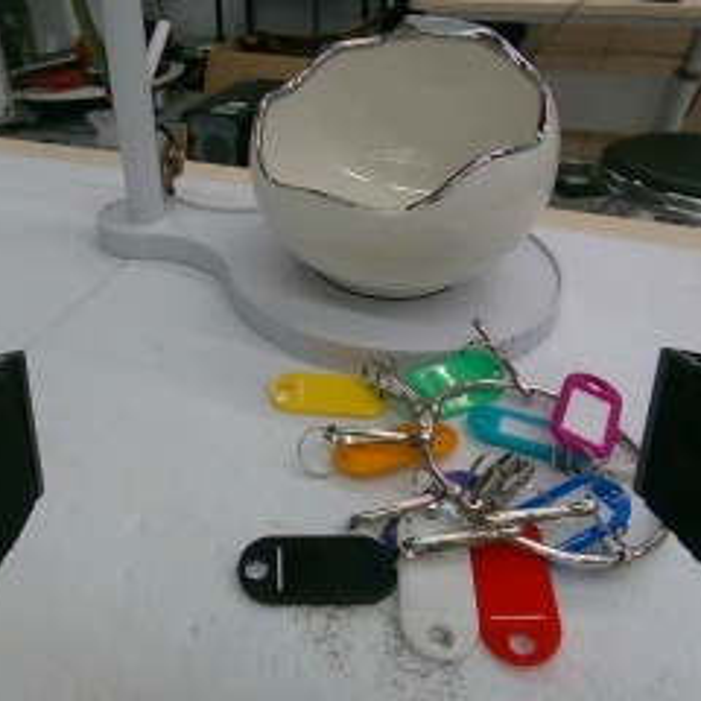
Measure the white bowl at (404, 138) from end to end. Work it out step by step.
Actual span ≈ 12.6 cm
Opposite edges: (266, 219), (551, 98)
Span in the image = √((551 - 266)² + (219 - 98)²) = 310 px
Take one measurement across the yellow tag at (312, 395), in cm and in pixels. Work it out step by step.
Actual span ≈ 4.3 cm
Opposite edges: (270, 395), (378, 395)
Span in the image = 378 - 270 = 108 px
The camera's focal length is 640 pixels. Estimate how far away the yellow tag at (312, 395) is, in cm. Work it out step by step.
Depth = focal length × actual span / span in the image = 640 × 4.3 / 108 = 25.5 cm
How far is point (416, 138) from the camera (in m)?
0.32
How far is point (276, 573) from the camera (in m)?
0.19
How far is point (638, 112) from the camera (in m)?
2.09
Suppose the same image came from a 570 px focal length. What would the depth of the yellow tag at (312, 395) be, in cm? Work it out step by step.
Depth = focal length × actual span / span in the image = 570 × 4.3 / 108 = 22.7 cm
